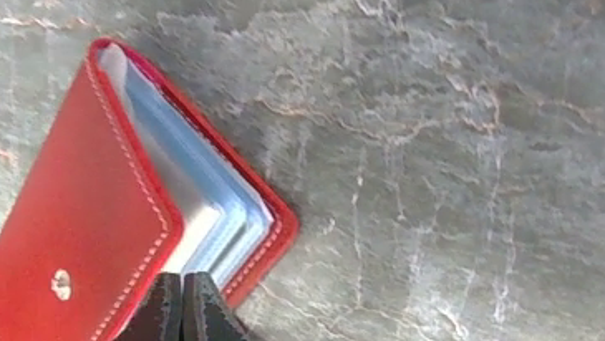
The distance from the camera to the surface at (161,28) is 8 inches.
The distance from the camera to the surface at (14,72) is 9 inches.
The distance from the camera to the surface at (9,113) is 10 inches.
The distance from the camera to the surface at (12,225) is 9 inches.
The distance from the camera to the surface at (234,118) is 8 inches.
The distance from the camera to the surface at (469,273) is 7 inches.
Relative to the camera, the surface at (47,73) sits at a depth of 9 inches.
A straight line from the surface at (12,225) to the surface at (234,118) would be 3 inches long.
